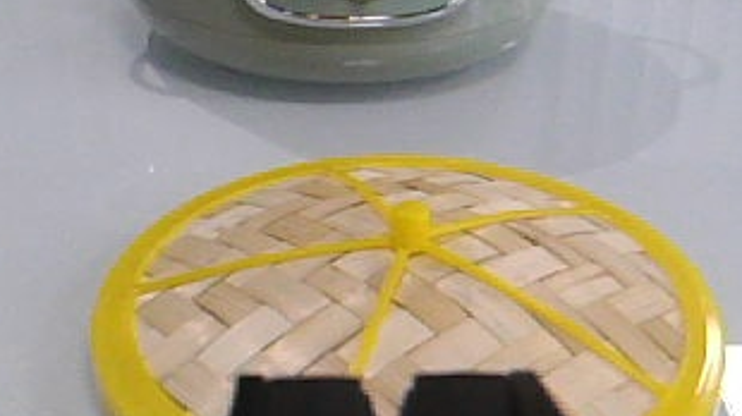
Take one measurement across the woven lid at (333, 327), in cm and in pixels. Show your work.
True span ≈ 21.5 cm
Edges: (94, 326), (719, 329)
Span in pixels = √((719 − 94)² + (329 − 326)²) = 625 px
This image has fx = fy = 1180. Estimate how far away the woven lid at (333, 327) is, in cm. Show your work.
Distance = focal length × true span ÷ span in pixels = 1180 × 21.5 ÷ 625 = 40.6 cm
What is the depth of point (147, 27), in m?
0.699
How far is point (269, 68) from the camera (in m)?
0.598
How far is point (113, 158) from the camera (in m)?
0.551
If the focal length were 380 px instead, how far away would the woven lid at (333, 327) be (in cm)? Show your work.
Distance = focal length × true span ÷ span in pixels = 380 × 21.5 ÷ 625 = 13.1 cm
